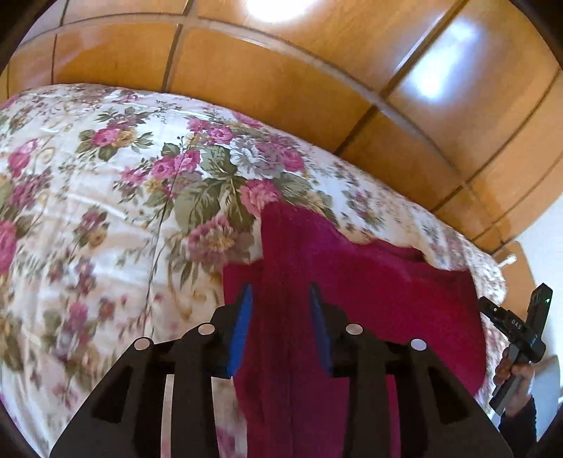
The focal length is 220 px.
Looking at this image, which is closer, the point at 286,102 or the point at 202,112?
the point at 202,112

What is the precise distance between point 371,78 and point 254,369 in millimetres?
453

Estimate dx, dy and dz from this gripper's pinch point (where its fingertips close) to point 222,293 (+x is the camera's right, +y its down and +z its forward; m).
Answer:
(-0.048, 0.012, 0.037)

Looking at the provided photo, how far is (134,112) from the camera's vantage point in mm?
206

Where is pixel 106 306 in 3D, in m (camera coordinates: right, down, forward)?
(-0.129, 0.052, 0.114)

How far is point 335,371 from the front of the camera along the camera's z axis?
6.5cm

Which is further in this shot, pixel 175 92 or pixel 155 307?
pixel 175 92

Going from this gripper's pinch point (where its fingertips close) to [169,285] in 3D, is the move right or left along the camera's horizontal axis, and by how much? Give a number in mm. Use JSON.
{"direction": "left", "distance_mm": 87}

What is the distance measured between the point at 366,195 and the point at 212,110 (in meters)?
0.284

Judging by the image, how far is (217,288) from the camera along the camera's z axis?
0.552 feet

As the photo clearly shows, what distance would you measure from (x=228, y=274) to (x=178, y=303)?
0.152 feet

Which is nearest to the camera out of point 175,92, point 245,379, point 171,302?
point 245,379

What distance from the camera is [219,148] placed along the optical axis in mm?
237

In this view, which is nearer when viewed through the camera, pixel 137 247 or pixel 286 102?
pixel 137 247

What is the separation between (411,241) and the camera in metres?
0.334

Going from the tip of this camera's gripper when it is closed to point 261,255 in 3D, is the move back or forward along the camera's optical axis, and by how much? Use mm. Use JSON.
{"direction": "forward", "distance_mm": 73}

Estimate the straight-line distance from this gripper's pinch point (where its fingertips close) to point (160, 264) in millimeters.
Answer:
101

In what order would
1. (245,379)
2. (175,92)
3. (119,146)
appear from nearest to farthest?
(245,379) < (119,146) < (175,92)

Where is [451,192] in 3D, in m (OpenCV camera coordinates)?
(0.510, -0.129, 0.494)

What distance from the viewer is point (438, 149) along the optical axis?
394 millimetres

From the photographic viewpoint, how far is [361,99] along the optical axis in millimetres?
334

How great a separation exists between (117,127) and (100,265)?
0.582 ft

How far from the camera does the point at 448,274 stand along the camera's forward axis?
30.0 cm

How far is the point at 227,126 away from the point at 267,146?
6.5cm

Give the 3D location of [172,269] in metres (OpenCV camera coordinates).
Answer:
(-0.088, 0.027, 0.158)

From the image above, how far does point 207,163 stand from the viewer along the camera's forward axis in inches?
8.73

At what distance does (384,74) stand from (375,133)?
0.135 meters
